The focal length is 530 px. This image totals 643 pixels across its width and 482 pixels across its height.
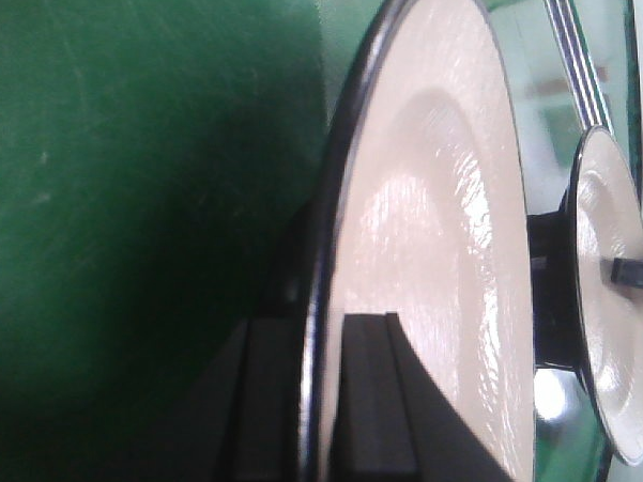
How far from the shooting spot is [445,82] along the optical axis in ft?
0.550

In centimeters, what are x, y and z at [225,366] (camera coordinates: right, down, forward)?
(-1.6, 2.0, 8.7)

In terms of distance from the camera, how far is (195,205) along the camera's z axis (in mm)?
164

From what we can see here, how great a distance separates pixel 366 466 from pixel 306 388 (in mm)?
15

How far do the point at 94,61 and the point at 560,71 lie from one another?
0.546 meters

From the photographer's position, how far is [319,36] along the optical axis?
0.730ft

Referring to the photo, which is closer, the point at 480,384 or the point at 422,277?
the point at 422,277

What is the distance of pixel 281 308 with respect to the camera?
0.180m

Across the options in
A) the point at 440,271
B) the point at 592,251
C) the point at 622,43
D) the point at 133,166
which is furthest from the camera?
the point at 622,43

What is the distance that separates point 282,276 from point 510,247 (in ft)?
0.400

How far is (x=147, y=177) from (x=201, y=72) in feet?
0.143

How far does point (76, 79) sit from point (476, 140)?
5.74 inches

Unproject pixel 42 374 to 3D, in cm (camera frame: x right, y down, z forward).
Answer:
(-6.6, 3.2, 12.6)

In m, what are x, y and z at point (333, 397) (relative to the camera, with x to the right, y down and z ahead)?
(0.002, 0.024, 0.082)

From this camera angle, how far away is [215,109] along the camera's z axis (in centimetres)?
17.4

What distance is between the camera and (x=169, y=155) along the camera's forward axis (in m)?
0.159

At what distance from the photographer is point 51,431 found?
12.6cm

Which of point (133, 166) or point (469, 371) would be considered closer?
point (133, 166)

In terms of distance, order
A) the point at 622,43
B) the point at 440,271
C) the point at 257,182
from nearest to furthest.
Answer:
the point at 257,182, the point at 440,271, the point at 622,43

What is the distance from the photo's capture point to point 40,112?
0.131 meters

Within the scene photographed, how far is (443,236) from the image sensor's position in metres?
0.209

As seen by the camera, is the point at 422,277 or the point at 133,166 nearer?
the point at 133,166

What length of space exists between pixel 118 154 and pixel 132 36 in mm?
37
